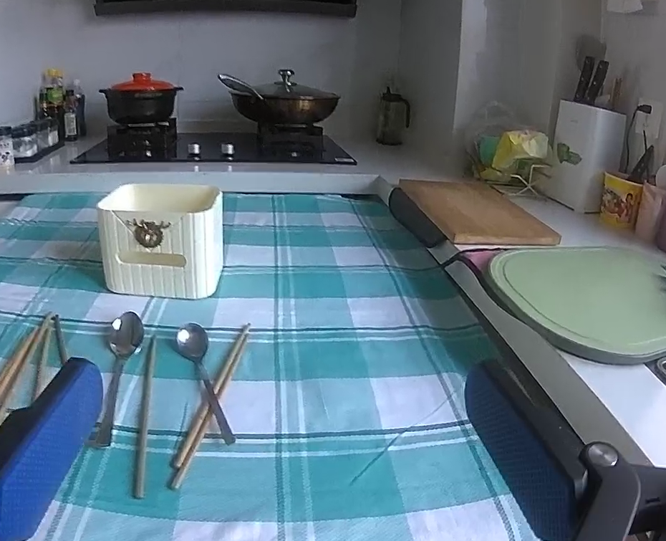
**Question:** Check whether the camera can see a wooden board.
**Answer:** Yep

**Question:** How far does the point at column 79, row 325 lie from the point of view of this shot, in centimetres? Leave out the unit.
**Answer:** 48.3

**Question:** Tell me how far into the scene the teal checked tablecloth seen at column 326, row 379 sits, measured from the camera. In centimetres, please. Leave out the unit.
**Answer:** 46.1

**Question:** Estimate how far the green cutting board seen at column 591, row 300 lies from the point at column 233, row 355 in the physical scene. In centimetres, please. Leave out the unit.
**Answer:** 44.7

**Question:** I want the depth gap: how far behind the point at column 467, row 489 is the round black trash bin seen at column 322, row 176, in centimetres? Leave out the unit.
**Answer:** Not in the image

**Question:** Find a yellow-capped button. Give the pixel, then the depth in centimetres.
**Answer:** Not found

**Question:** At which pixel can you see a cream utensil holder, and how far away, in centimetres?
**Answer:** column 161, row 246, 53.7 cm

